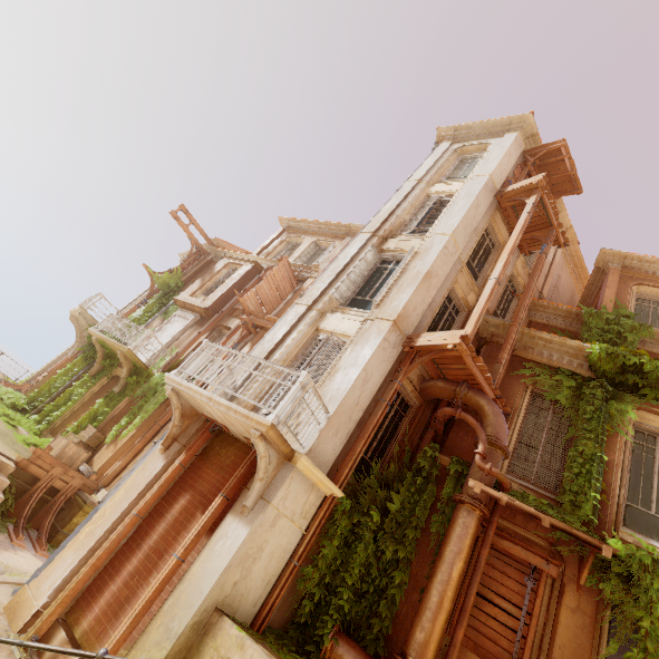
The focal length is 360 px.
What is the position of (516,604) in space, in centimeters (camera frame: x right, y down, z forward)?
(352, 515, 666)

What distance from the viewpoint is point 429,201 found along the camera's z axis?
13251mm

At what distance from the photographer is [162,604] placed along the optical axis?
219 inches

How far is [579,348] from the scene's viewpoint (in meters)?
9.32

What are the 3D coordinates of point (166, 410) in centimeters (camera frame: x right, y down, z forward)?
(-632, 314, 1406)

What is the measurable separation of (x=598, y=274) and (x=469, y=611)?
49.4ft

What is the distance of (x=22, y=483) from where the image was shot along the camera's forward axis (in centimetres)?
1031

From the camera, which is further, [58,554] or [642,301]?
[642,301]

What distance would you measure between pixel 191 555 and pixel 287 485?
2.05 meters

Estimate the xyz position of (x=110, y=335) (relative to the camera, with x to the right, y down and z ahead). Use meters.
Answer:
(-10.51, 0.24, 17.45)

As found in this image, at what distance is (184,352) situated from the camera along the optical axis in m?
16.7

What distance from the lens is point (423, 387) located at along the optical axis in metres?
9.33

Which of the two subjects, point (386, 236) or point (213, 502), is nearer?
point (213, 502)

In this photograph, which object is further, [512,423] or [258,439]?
[512,423]

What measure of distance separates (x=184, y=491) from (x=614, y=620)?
8.34m

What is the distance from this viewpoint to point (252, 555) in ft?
19.2

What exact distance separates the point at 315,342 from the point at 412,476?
410 centimetres

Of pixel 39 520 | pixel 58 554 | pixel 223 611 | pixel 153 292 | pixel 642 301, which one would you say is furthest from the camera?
pixel 153 292

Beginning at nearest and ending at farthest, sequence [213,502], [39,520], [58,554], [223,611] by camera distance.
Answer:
[223,611], [213,502], [58,554], [39,520]

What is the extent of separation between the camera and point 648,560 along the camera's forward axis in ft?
20.6

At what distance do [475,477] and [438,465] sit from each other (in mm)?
997

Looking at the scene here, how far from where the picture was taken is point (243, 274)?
19.4 metres

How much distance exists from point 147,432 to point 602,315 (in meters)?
17.1
